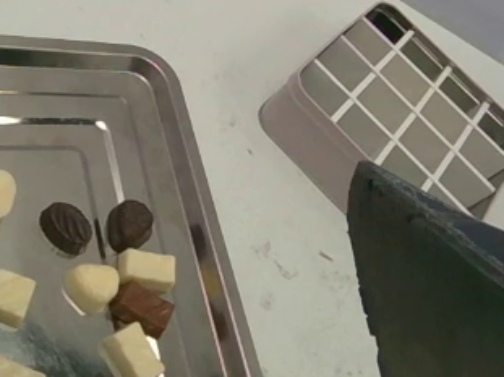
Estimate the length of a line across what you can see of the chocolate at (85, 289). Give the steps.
Actual span ≈ 3.3 cm
Endpoints: (64, 289), (117, 289)
Span in the image = 117 - 64 = 53 px
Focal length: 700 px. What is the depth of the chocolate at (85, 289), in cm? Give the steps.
Distance from the camera = focal length × actual span / span in the image = 700 × 3.3 / 53 = 43.6 cm
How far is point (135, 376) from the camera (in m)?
0.403
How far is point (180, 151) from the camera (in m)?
0.516
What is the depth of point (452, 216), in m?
0.108
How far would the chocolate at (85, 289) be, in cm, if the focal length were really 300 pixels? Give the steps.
Distance from the camera = focal length × actual span / span in the image = 300 × 3.3 / 53 = 18.7 cm
